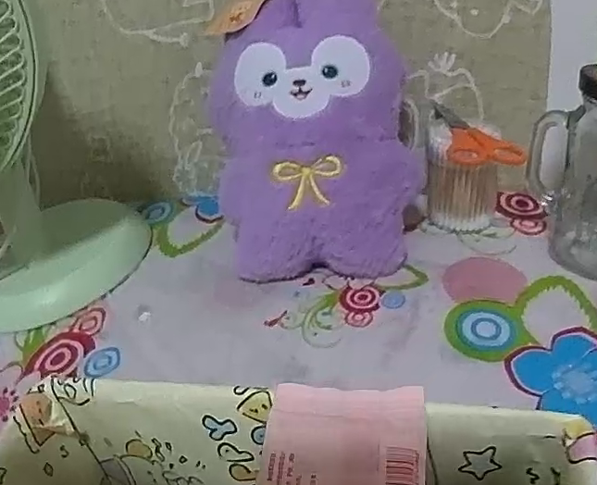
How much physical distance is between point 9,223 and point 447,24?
37.1 centimetres

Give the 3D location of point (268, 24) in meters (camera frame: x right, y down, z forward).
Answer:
(-0.022, -0.158, 0.389)

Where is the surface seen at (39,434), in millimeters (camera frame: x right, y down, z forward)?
(-95, 64, 182)

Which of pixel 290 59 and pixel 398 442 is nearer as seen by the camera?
pixel 398 442

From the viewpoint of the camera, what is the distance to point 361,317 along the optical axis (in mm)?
352

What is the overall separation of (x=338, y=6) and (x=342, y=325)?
9.01 inches

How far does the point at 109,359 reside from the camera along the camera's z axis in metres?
0.349

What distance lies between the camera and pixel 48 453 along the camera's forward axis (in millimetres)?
185

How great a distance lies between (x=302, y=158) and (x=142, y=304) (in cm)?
15.2

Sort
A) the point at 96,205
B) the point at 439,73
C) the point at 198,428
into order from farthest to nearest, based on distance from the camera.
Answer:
the point at 96,205 → the point at 439,73 → the point at 198,428

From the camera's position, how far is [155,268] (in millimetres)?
432

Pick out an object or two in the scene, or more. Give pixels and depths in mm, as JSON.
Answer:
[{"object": "yellow box", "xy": [523, 439], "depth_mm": 154}, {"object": "purple plush", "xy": [315, 138], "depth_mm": 361}]

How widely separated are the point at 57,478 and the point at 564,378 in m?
0.261

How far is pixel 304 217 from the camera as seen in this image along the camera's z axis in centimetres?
36.6

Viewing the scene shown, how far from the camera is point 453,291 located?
0.363 meters

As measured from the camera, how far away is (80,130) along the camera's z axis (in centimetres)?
50.8

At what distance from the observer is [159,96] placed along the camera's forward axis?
1.588ft
